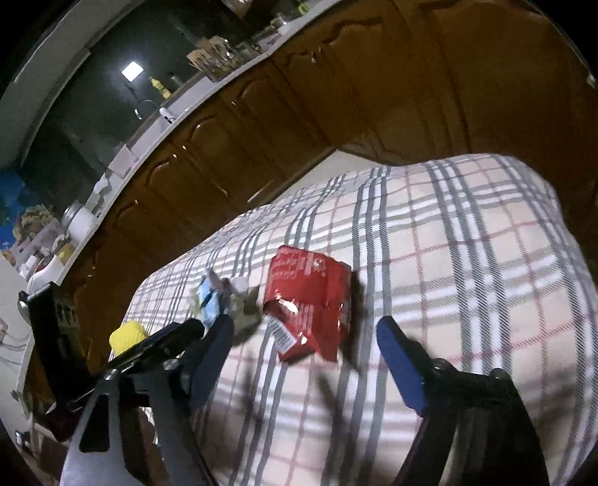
[INFO] the spot at 308,407 distance to camera: 132 mm
[INFO] range to the spot at 339,112: 907 mm
[INFO] depth reading for the spot at 176,305: 312 mm
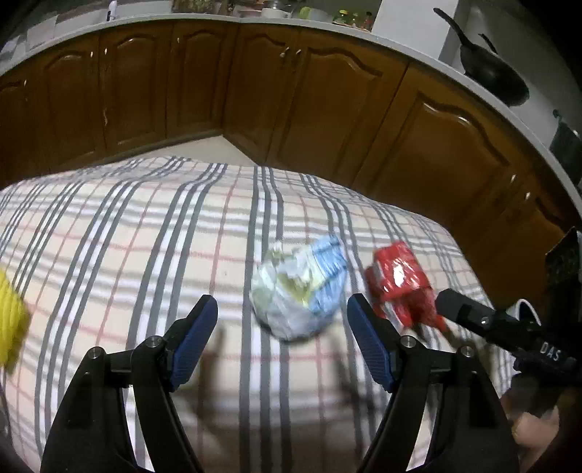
[INFO] the spot at 218,331 distance to camera: 133 mm
[INFO] range to the spot at 346,375: 132 mm
[INFO] depth reading for the spot at 266,420: 102 mm
